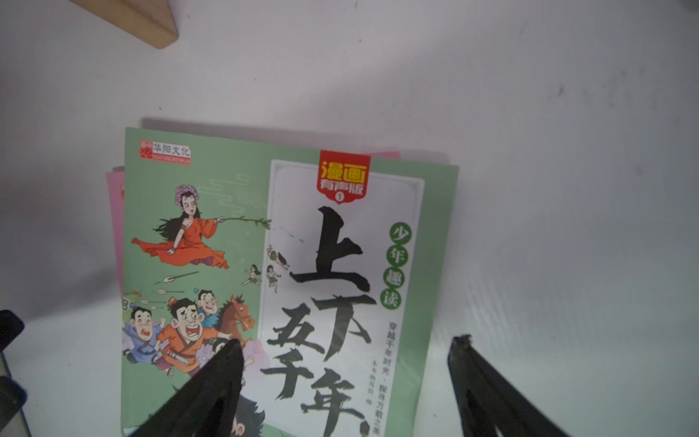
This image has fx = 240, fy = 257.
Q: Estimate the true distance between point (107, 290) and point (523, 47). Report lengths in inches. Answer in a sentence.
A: A straight line from point (107, 290) to point (523, 47) would be 10.1 in long.
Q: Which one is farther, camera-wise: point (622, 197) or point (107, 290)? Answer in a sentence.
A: Out of point (622, 197) and point (107, 290), the one further from the camera is point (107, 290).
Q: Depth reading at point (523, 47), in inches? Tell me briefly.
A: Looking through the camera, point (523, 47) is about 3.8 in away.
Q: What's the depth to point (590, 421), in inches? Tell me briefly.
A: The picture puts point (590, 421) at a depth of 4.1 in.
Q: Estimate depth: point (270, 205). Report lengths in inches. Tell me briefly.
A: In camera coordinates, point (270, 205) has a depth of 4.9 in.
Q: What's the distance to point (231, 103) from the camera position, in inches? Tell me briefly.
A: The camera sees point (231, 103) at a depth of 5.0 in.
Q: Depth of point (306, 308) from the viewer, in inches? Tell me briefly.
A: Point (306, 308) appears at a camera distance of 4.9 in.
